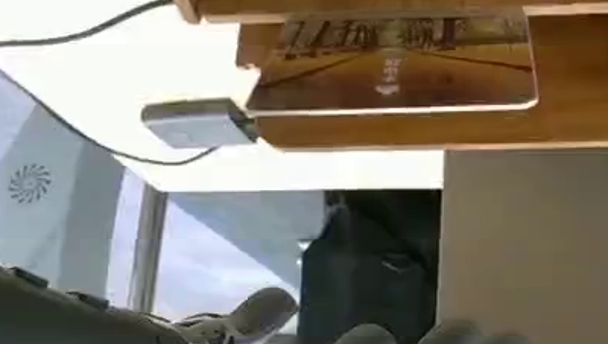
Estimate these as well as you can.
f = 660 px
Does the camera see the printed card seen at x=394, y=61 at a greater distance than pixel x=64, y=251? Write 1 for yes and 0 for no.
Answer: 0
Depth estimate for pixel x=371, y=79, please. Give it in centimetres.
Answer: Pixel x=371, y=79 sits about 12.6 cm away.
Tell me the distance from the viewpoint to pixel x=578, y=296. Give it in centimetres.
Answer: 27.2 cm from the camera.
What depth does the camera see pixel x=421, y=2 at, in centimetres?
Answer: That's 14.2 cm.
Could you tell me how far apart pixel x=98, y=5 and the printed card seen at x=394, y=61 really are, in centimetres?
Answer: Best guess: 29.2 cm.
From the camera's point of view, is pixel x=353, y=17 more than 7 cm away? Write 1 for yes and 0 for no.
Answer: 1
